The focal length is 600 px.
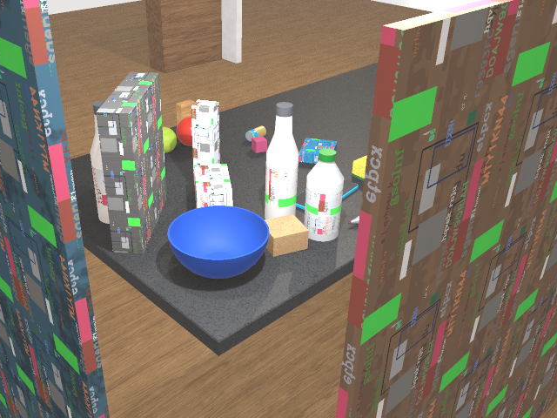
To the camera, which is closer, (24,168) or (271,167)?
(24,168)

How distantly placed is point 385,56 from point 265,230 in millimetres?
567

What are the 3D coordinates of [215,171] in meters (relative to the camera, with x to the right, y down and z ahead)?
(-0.124, -0.072, 1.172)

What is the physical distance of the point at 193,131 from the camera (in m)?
1.193

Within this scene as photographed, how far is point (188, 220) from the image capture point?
1.052m

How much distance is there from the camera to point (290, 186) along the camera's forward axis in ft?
3.670

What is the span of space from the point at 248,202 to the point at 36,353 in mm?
537

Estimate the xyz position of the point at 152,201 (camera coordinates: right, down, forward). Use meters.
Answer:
(-0.233, -0.014, 1.104)

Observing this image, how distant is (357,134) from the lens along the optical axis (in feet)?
5.095

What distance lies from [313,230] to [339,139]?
1.562 ft

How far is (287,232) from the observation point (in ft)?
3.467

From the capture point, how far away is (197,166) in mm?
1190

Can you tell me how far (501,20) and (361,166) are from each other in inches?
28.99

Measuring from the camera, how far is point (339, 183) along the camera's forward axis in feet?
3.488

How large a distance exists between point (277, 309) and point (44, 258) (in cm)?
40.3

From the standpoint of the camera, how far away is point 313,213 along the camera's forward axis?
1088mm

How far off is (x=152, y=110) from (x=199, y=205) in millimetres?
192

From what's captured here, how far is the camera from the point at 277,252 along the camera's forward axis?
1.060 m

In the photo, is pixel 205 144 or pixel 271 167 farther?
pixel 205 144

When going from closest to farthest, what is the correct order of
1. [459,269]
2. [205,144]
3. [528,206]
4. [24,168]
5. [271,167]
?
[24,168], [459,269], [528,206], [271,167], [205,144]

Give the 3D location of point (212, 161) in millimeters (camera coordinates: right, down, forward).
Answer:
(-134, -96, 1217)

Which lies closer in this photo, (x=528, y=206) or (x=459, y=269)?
(x=459, y=269)

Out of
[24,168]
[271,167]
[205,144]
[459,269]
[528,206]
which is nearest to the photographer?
[24,168]
